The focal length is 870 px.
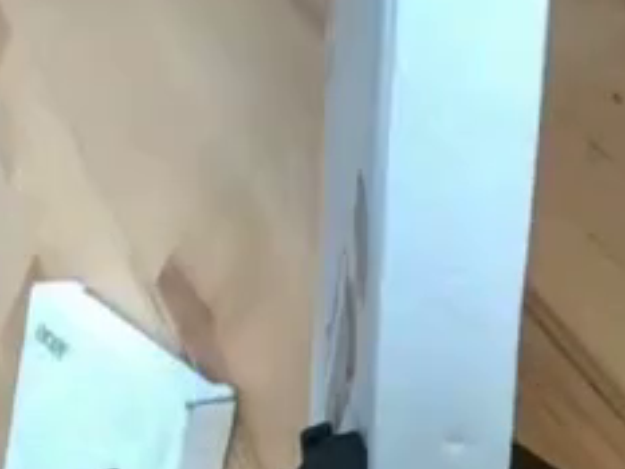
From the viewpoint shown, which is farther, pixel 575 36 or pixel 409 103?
pixel 575 36

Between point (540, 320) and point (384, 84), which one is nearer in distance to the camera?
point (384, 84)

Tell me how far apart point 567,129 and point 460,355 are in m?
0.075

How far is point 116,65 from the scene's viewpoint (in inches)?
10.03

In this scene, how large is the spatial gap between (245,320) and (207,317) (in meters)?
0.015

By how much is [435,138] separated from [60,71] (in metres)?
0.223

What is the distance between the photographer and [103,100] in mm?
259

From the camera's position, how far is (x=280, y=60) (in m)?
0.201

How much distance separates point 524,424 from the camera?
14.6 cm

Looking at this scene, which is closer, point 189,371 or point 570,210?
point 570,210

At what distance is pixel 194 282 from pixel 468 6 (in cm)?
15.0

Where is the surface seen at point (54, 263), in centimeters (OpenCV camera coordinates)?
(-8.0, 1.0, 27.6)

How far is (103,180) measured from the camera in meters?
0.257

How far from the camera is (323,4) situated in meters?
0.191

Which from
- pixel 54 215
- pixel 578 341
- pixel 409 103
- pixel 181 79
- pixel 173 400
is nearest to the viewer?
pixel 409 103

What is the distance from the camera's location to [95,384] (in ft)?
0.729

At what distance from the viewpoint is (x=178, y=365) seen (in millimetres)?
216

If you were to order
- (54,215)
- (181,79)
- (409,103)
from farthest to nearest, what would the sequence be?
1. (54,215)
2. (181,79)
3. (409,103)

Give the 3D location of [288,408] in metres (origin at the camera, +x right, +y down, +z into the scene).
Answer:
(-0.005, 0.039, 0.191)

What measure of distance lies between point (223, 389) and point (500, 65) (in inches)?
5.48

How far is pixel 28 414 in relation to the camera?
0.248 m

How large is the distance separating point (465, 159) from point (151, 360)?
14.9 cm

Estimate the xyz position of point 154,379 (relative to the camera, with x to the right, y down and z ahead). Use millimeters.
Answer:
(-37, 35, 206)
